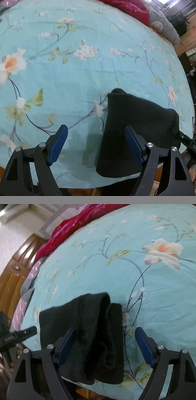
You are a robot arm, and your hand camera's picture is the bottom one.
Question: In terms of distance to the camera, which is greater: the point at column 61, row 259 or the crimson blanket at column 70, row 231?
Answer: The crimson blanket at column 70, row 231.

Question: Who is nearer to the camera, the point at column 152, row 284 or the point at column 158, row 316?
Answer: The point at column 158, row 316.

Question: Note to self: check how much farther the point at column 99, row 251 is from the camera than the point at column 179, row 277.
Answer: Approx. 16.9 centimetres.

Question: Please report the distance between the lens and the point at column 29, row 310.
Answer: Approx. 56.7 centimetres.

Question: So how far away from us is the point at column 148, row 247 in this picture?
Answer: Approx. 16.6 centimetres.

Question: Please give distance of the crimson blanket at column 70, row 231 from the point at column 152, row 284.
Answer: Approx. 91.8 centimetres.

